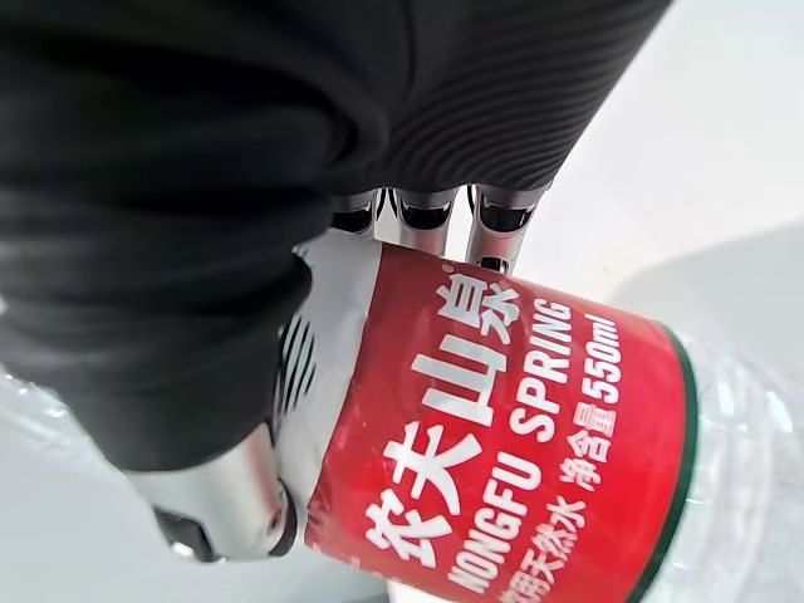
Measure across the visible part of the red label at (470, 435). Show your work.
True span ≈ 7.7 cm
Edge pixels: (346, 399), (672, 494)
Span in the image = √((672 - 346)² + (494 - 399)²) = 340 px
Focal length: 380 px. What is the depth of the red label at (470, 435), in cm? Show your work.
Depth = focal length × true span / span in the image = 380 × 7.7 / 340 = 8.6 cm
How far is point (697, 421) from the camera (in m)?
0.084
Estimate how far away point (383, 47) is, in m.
0.045
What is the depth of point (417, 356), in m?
0.089
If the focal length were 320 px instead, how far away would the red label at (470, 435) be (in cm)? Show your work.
Depth = focal length × true span / span in the image = 320 × 7.7 / 340 = 7.2 cm
